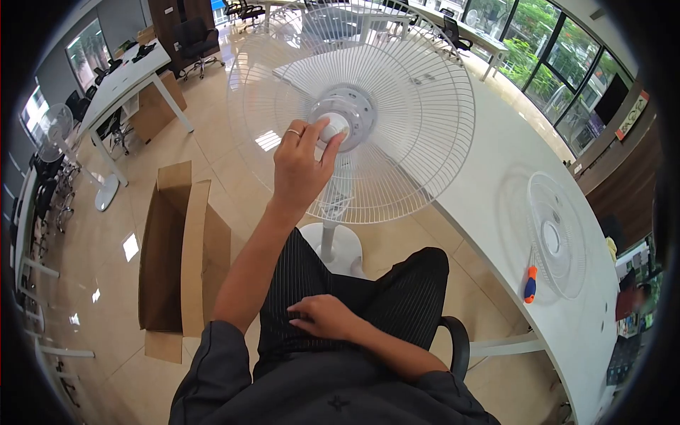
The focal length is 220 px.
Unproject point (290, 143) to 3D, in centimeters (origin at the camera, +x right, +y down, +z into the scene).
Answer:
(-5.6, -8.4, 24.8)

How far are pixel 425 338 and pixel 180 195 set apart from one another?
3.468 feet

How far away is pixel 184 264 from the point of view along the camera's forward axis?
62.9 cm

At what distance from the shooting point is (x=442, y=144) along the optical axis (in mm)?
343

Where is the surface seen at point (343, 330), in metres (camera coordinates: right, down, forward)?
(0.010, 0.207, 0.349)

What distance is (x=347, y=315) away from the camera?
369mm

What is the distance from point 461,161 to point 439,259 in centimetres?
43.1

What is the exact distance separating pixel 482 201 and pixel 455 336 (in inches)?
15.61

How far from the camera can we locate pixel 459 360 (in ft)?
1.300

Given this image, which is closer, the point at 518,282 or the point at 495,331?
the point at 518,282

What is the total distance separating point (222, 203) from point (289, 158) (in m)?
1.346

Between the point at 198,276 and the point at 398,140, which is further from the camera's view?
the point at 198,276

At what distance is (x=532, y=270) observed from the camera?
16.06 inches

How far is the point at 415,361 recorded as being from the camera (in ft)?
1.040

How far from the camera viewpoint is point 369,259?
125.0 cm

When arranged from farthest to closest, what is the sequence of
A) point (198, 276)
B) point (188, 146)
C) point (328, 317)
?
point (188, 146)
point (198, 276)
point (328, 317)

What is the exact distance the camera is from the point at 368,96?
1.110 ft

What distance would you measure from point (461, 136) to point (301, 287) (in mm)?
513

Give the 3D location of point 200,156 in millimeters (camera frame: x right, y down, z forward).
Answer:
(-1160, -491, 1539)

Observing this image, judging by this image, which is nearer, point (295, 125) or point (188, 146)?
point (295, 125)

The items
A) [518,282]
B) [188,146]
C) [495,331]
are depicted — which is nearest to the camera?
[518,282]

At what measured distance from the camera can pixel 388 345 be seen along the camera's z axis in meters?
0.339

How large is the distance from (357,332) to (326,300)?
0.084m
